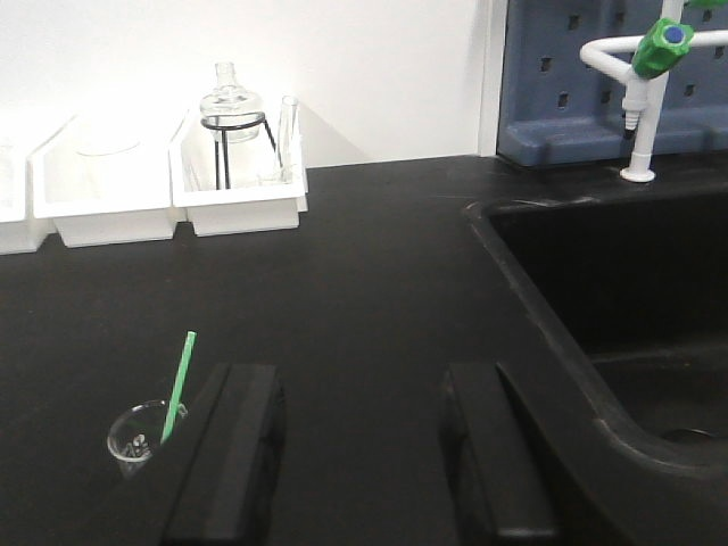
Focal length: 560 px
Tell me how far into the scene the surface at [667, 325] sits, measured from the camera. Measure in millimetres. Approximately 867 millimetres
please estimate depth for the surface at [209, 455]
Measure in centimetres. Approximately 9 centimetres
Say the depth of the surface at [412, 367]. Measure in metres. Approximately 0.49 metres
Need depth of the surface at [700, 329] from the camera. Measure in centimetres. Approximately 88 centimetres
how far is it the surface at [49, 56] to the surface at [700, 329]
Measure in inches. Approximately 41 inches
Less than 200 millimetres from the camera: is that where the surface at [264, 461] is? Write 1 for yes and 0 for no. 1
